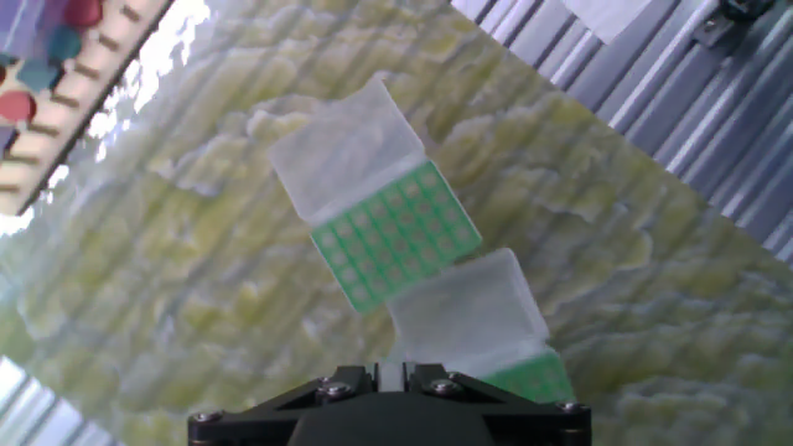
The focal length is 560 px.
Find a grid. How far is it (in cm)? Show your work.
Location: (405, 231)
Edge pixels: (335, 275), (457, 201)
Size in pixels = √((457 - 335)² + (275 - 201)²) = 143 px
Actual size ≈ 12.2 cm
Distance = focal length · actual size / size in pixels = 560 · 12.2 / 143 = 47.8 cm
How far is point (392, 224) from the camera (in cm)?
48.0
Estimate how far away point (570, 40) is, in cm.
61.1
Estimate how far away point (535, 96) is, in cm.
61.1
